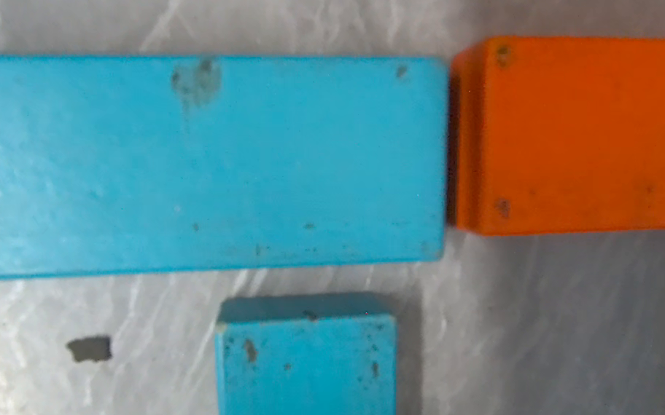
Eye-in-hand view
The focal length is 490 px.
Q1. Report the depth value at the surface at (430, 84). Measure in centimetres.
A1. 7.7 cm.

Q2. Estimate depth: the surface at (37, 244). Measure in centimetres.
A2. That's 6.9 cm.

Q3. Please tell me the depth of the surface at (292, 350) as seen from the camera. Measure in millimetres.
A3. Depth: 76 mm.

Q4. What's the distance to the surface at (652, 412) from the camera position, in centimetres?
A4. Approximately 10.4 cm.

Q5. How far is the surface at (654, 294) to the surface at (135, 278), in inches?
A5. They're about 4.1 in apart.

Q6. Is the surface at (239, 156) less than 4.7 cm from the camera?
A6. No

